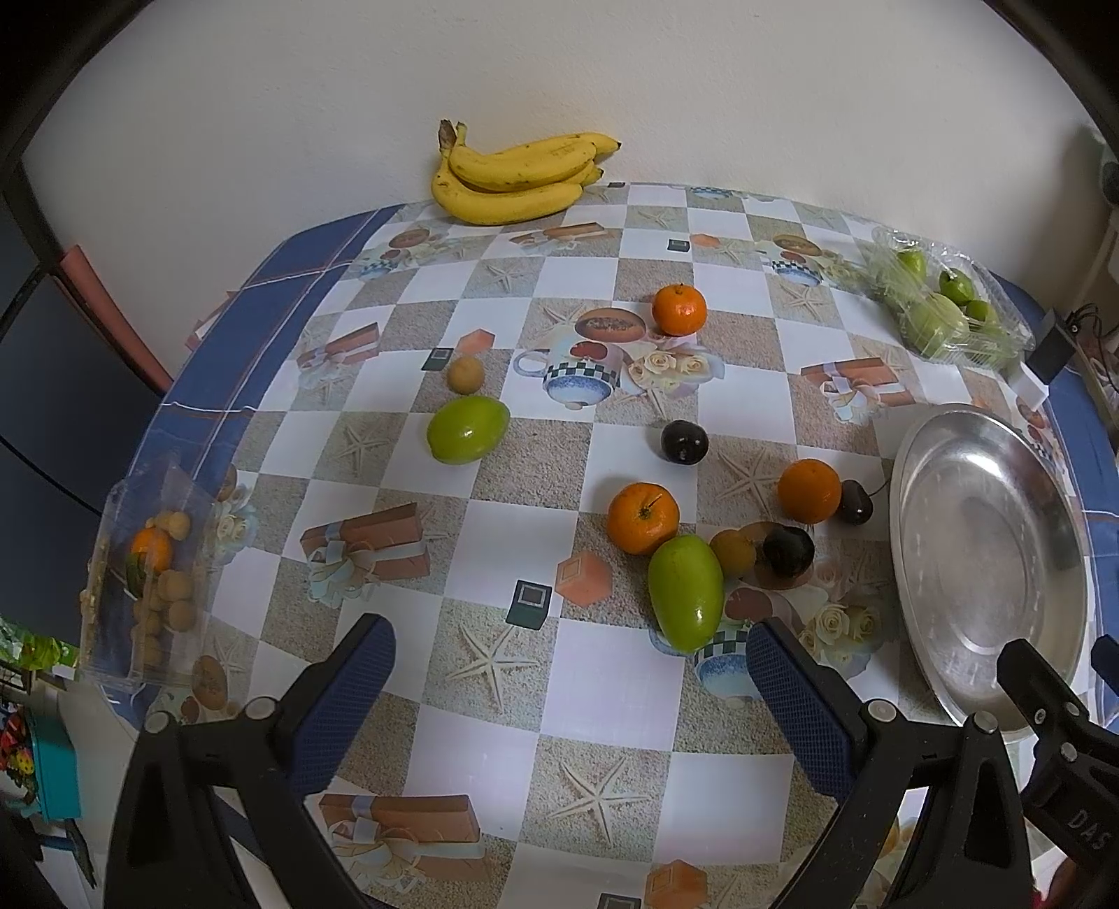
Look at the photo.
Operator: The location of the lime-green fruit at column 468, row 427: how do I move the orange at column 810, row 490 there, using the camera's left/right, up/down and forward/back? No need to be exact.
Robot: left by 186 millimetres; up by 36 millimetres; forward by 39 millimetres
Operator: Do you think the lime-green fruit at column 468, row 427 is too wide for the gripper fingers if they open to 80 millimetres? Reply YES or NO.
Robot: NO
